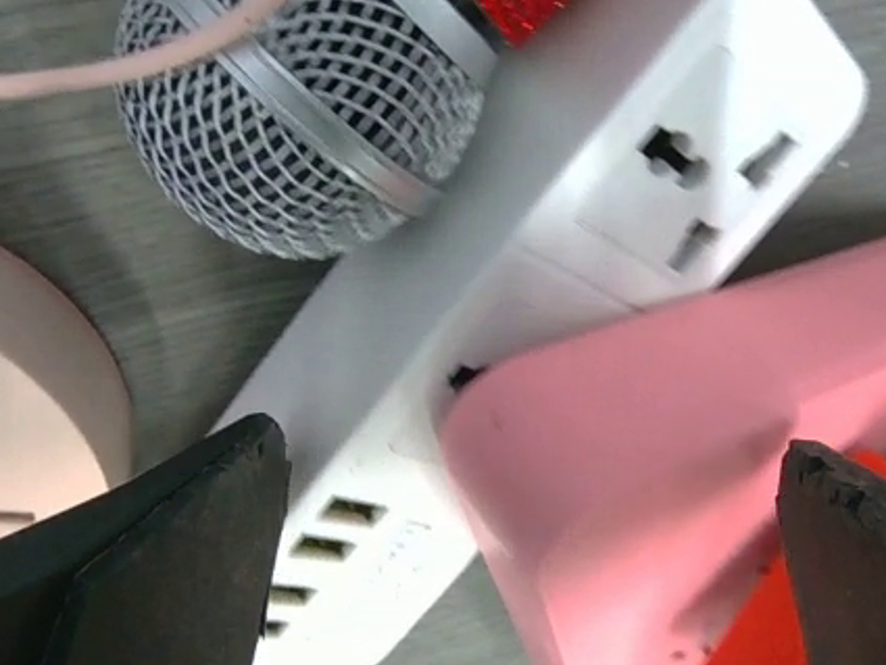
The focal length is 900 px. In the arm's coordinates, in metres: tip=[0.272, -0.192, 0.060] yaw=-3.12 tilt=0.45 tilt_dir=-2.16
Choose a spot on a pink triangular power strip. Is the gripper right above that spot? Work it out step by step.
Pink triangular power strip: at (714, 447)
Where the gripper would land: (533, 454)
Error right in the picture ≈ 0.027 m
Error up in the picture ≈ 0.003 m
Picture right, in the arm's axes = (cos(yaw), sin(yaw)) = (cos(-3.12), sin(-3.12)) = (-1.000, -0.022)
Picture up, in the arm's axes = (-sin(yaw), cos(yaw)) = (0.022, -1.000)
Move = error right · picture right + error up · picture up = 0.027 · (-1.000, -0.022) + 0.003 · (0.022, -1.000) = (-0.027, -0.004) m
Goal = tip + move = (0.272, -0.192) + (-0.027, -0.004) = (0.245, -0.196) m
Distance to move = √((-0.027)² + (-0.004)²) = 0.027 m
Lined up (within 0.02 m)? 0.027 ≥ 0.02, so no
